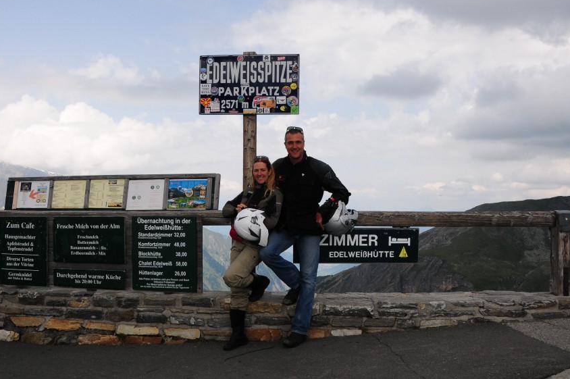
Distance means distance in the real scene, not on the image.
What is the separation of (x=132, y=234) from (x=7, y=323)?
221 cm

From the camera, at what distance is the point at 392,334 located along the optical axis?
239 inches

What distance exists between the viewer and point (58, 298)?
6.65m

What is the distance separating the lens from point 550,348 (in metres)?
5.39

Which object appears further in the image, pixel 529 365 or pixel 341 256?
pixel 341 256

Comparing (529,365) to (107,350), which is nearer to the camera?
(529,365)

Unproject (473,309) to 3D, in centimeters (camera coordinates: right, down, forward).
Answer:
(232, 149, 633)

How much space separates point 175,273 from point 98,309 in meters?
1.15

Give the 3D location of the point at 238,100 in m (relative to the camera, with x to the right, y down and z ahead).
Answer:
(-0.69, -1.33, 7.45)

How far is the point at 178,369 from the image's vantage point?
5.33 meters

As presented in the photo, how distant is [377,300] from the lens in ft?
20.5

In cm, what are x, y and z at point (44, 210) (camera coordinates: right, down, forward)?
(-345, 30, 708)

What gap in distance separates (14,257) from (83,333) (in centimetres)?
164

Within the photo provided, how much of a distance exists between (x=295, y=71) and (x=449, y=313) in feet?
12.9

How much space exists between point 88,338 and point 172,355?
1439 millimetres

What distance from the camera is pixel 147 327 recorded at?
6.35 m

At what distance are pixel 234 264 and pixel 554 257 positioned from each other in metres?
4.29

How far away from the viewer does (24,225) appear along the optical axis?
278 inches

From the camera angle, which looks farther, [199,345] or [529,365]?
[199,345]

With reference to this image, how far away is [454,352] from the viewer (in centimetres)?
535

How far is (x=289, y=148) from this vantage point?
5.61 metres
